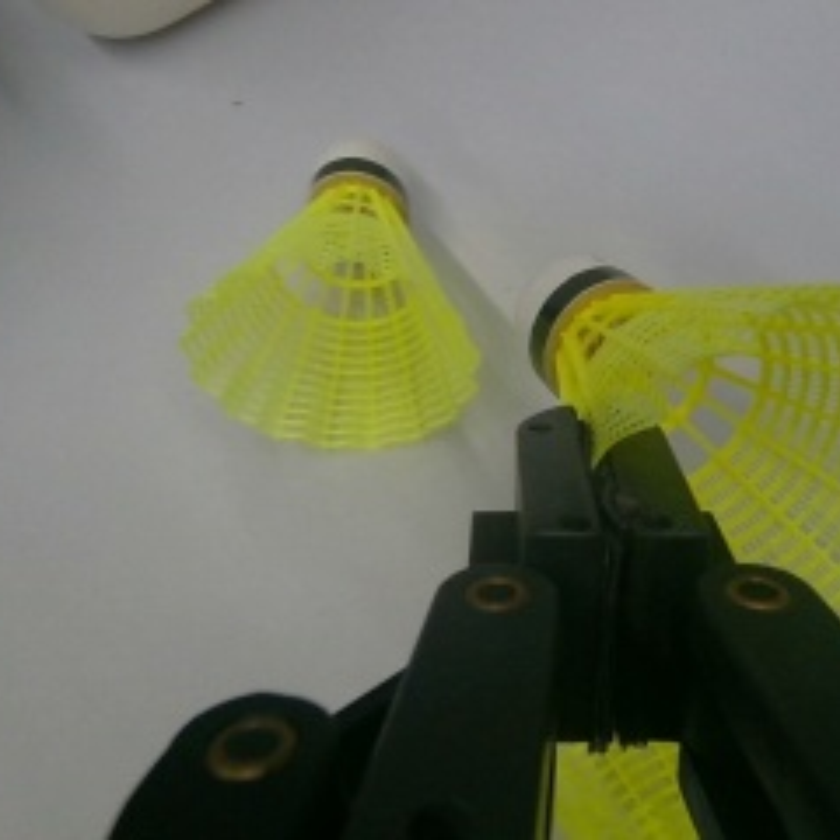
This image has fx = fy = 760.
Q: To reach the yellow netting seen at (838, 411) from the image centre, should the gripper move towards or away from the image's right edge?
A: Towards.
Q: Viewing this image upside down (turned, not mirrored), which side of the yellow netting is the shuttlecock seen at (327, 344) on, left or right?
A: Right.
